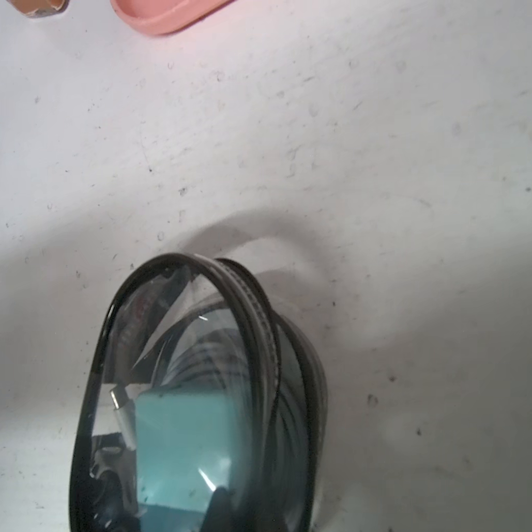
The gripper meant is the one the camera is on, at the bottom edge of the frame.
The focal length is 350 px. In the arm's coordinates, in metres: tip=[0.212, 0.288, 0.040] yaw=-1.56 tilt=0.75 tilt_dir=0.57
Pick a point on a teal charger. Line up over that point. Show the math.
Teal charger: pixel (184, 446)
Going straight down, the gripper lands at: (244, 505)
Gap right in the image: about -0.019 m
Gap up in the image: about 0.013 m
Image right, in the arm's axes = (cos(yaw), sin(yaw)) = (cos(-1.56), sin(-1.56)) = (0.011, -1.000)
Image up, in the arm's axes = (-sin(yaw), cos(yaw)) = (1.000, 0.011)
Move = gap right * image right + gap up * image up = -0.019 * (0.011, -1.000) + 0.013 * (1.000, 0.011) = (0.013, 0.019) m
New position = tip + move = (0.212, 0.288) + (0.013, 0.019) = (0.225, 0.307) m
Distance to move = sqrt(0.013^2 + 0.019^2) = 0.023 m
Lined up before moving (within 0.02 m)? 0.023 >= 0.02, so no
